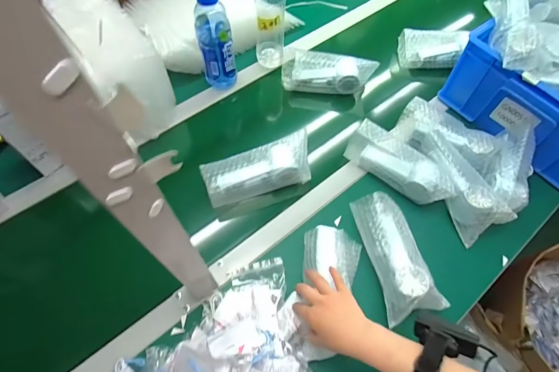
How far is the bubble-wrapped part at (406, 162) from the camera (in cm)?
64.4
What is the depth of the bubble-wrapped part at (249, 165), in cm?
63.9
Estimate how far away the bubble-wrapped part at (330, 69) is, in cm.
76.6
